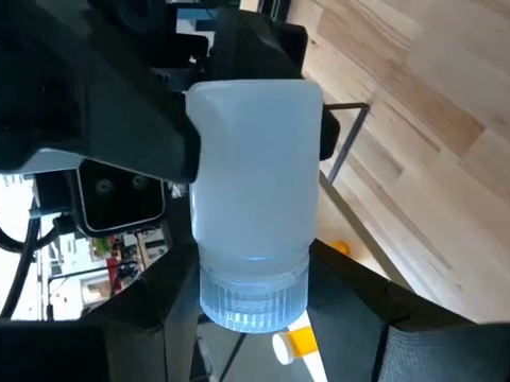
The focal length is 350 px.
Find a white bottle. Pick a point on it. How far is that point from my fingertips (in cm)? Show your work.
Where the fingertips would meet: at (257, 253), depth ≈ 11.0 cm
White bottle: at (254, 202), depth ≈ 9.1 cm
Forward = object depth - fingertip depth = 9.1 - 11.0 = -1.9 cm
Right of the fingertips ≈ -0.2 cm
Down from the fingertips ≈ -1.7 cm
Total distance = √(forward² + right² + down²) = √((-1.9)² + (-0.2)² + (-1.7)²) = 2.6 cm
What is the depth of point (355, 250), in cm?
28.5
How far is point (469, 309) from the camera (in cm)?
35.4
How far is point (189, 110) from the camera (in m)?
0.085
